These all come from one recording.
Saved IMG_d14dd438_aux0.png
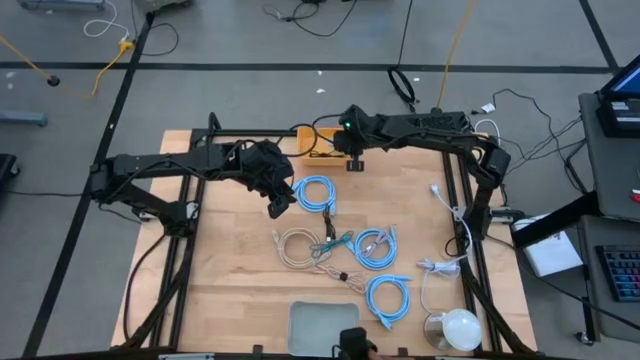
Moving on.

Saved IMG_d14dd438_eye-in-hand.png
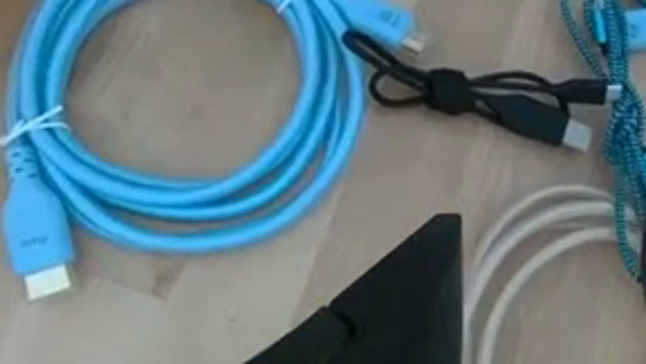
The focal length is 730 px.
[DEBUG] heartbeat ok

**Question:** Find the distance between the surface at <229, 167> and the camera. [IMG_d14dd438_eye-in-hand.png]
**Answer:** It's 31.2 cm away.

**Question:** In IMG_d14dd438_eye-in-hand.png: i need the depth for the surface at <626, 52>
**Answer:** 31.9 cm, roughly.

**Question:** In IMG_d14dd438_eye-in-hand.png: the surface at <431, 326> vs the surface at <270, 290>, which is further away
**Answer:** The surface at <270, 290> is more distant.

